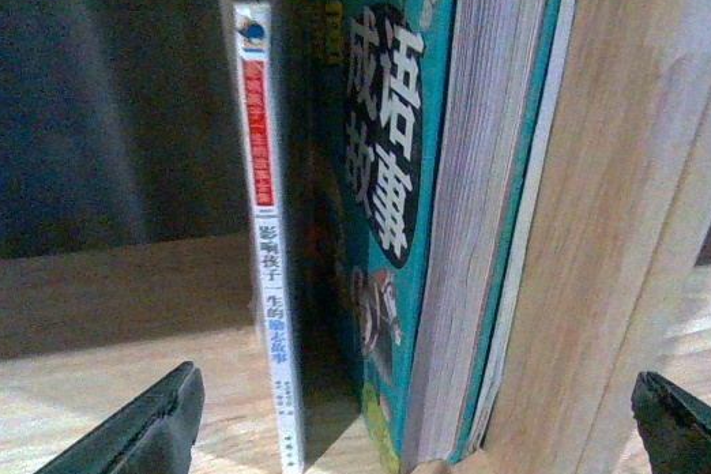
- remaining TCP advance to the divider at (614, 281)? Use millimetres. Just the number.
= 66
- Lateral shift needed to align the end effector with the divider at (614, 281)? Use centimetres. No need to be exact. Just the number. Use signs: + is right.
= 7
